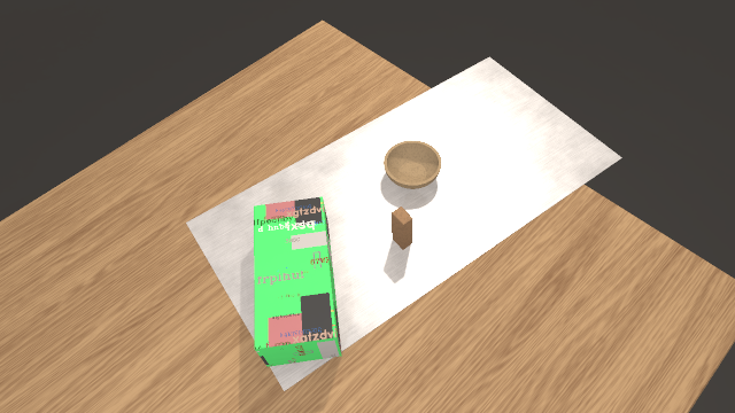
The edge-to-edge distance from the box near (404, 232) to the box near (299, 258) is 3.9 in.
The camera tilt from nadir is 34°.
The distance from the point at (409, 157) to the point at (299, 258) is 11.5 in.
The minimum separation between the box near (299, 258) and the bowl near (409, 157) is 4.8 in.
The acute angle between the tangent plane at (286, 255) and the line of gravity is 90°.
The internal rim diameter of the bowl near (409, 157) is 3.4 in.
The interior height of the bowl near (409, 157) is 1.2 in.
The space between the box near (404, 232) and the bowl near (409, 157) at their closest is 2.7 in.
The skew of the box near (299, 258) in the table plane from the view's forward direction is 3°.
